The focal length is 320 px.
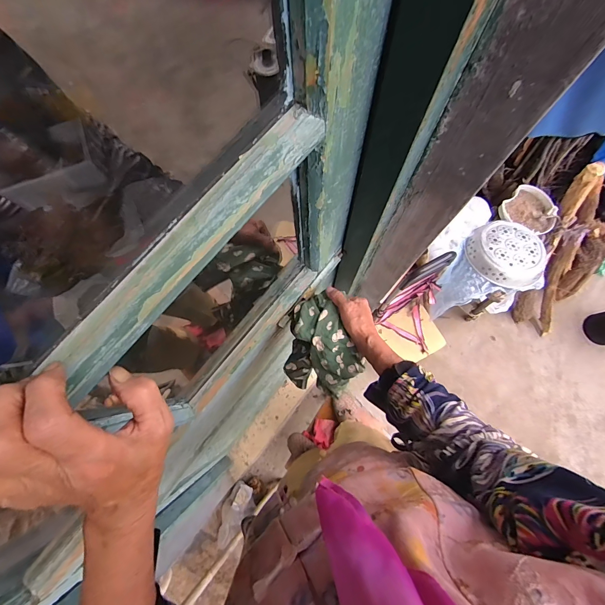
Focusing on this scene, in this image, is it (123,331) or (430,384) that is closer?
(123,331)

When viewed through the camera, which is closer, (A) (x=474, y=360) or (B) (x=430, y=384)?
(B) (x=430, y=384)

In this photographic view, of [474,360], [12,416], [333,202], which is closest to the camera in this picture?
[12,416]

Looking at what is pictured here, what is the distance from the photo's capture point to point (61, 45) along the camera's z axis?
5.986 feet

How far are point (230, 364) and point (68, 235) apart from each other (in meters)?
1.613

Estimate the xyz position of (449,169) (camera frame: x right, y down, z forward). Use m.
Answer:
(0.169, -0.153, 0.371)

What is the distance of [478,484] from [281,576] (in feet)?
0.662

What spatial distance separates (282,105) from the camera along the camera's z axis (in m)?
0.232

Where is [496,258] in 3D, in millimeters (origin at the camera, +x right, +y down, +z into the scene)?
(731, -167, 1212)

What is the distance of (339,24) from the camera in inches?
7.37

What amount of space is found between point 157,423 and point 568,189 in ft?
5.704

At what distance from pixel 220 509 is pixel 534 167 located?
2.153 metres

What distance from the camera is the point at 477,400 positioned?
175.7cm

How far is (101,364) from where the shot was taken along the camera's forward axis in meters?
0.211

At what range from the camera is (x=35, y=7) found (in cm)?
174.1

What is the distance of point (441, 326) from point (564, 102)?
3.716 feet

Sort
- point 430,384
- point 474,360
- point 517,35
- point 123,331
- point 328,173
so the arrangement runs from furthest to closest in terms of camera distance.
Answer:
point 474,360 → point 430,384 → point 328,173 → point 517,35 → point 123,331

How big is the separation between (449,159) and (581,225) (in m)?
1.438

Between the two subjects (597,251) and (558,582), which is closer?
(558,582)

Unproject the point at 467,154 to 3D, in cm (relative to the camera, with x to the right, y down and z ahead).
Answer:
(17.4, -15.5, 33.9)

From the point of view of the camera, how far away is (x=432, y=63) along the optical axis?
9.02 inches

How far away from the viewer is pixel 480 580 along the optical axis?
0.210 metres

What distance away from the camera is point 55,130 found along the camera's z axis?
1.660 m
